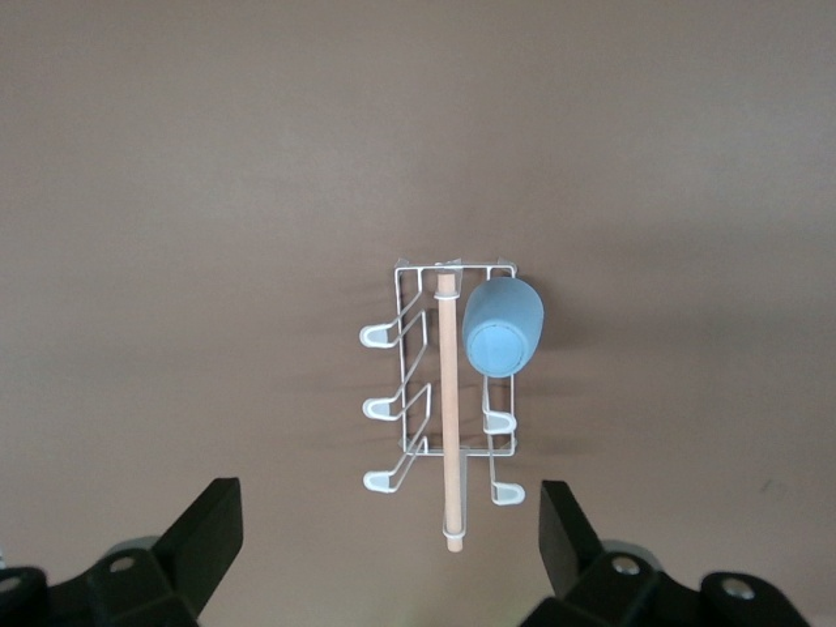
Query: How far off is the light-blue cup from the hand's fingertips?
Result: The gap from the gripper tips to the light-blue cup is around 28.9 cm.
